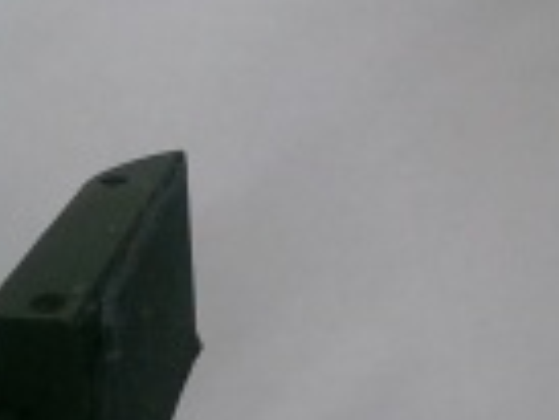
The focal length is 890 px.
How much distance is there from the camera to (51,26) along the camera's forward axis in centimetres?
22.2

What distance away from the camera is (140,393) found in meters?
0.086

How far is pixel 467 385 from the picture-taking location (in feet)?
0.641

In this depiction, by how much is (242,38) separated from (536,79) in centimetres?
8.4

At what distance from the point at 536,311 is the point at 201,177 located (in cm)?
8.6

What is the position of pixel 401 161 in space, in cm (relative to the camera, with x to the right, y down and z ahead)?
(3.1, -1.2, 22.3)

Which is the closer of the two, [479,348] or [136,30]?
[479,348]

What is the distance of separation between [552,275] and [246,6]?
10.7 centimetres

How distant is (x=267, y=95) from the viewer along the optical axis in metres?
0.225

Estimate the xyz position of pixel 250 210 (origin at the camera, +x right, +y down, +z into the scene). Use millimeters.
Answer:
(-6, 0, 207)

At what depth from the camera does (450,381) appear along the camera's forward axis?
7.68 inches

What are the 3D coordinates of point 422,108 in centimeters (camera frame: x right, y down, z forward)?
(3.8, -2.7, 23.3)

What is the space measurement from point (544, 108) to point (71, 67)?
0.126 meters

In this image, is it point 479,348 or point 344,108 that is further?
point 344,108

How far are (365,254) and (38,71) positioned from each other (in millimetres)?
89

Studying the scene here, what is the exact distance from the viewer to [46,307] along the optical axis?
7.6cm

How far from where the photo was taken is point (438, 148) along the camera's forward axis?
0.227 meters

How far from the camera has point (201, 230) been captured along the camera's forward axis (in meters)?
0.202

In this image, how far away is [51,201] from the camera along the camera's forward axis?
0.652 ft

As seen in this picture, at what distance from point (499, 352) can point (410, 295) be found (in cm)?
2.5

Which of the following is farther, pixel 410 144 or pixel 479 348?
pixel 410 144
